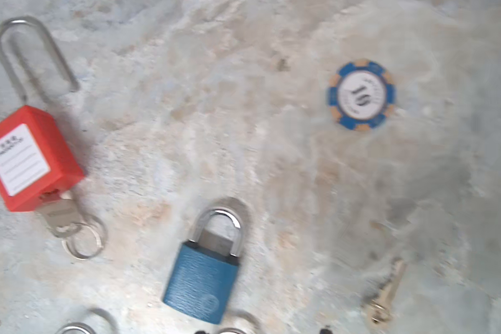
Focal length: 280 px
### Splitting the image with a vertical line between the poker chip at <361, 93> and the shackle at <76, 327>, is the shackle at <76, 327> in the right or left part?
left

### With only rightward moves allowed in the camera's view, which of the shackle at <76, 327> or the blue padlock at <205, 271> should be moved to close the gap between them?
the shackle

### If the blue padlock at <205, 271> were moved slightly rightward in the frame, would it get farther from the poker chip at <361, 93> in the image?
no

